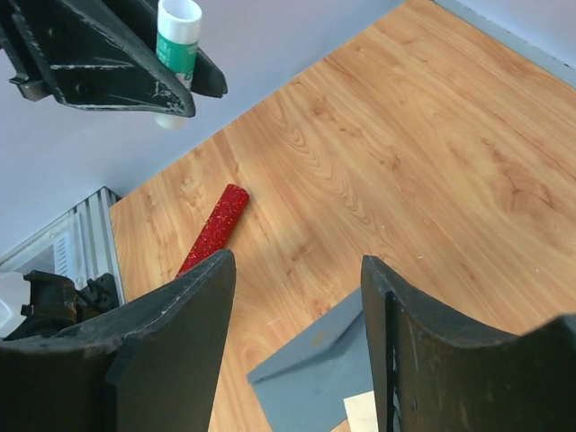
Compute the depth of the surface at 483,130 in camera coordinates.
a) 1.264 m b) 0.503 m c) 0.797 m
b) 0.503 m
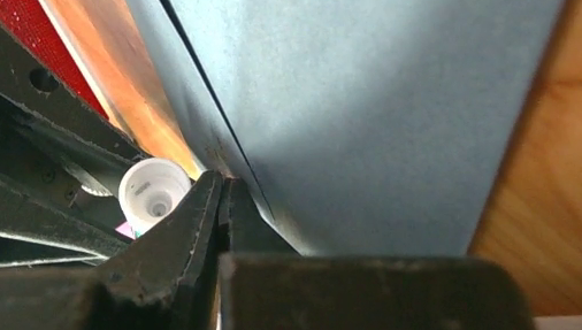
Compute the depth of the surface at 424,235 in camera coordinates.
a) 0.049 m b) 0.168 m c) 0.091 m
c) 0.091 m
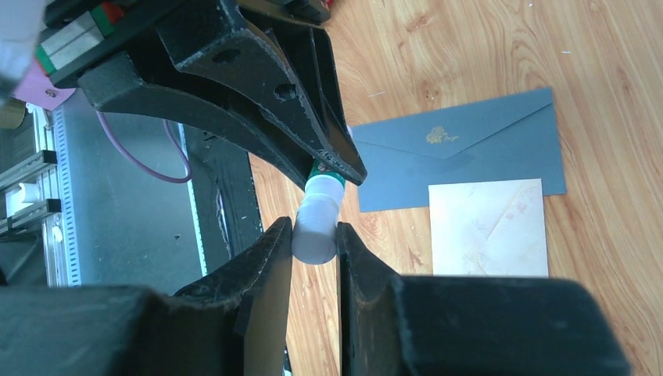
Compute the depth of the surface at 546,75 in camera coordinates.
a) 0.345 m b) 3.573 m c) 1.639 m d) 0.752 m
a) 0.345 m
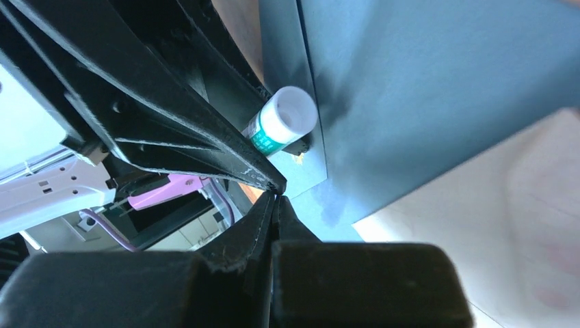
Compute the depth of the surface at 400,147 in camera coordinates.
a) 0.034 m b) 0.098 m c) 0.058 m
b) 0.098 m
